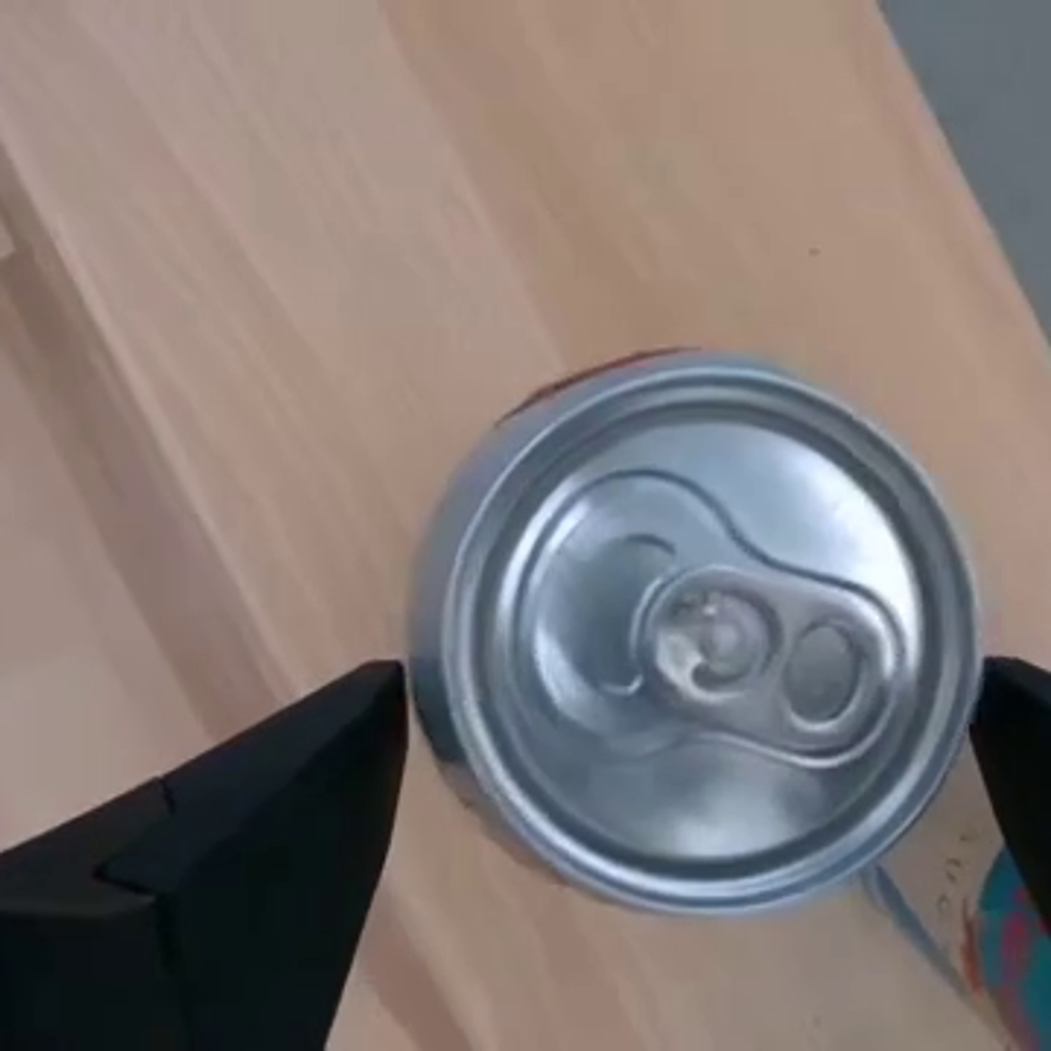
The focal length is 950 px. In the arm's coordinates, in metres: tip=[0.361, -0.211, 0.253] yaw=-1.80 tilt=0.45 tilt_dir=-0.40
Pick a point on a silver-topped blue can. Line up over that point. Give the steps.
Silver-topped blue can: at (690, 670)
Spot straight below the gripper: (704, 693)
Error right in the picture ≈ -0.004 m
Error up in the picture ≈ 0.003 m
Picture right, in the arm's axes = (cos(yaw), sin(yaw)) = (cos(-1.80), sin(-1.80)) = (-0.227, -0.974)
Picture up, in the arm's axes = (-sin(yaw), cos(yaw)) = (0.974, -0.227)
Move = error right * picture right + error up * picture up = -0.004 * (-0.227, -0.974) + 0.003 * (0.974, -0.227) = (0.004, 0.003) m
New position = tip + move = (0.361, -0.211) + (0.004, 0.003) = (0.365, -0.208) m
Length of the move = sqrt(0.004^2 + 0.003^2) = 0.005 m
Lined up already (within 0.02 m)? 0.005 < 0.02, so yes
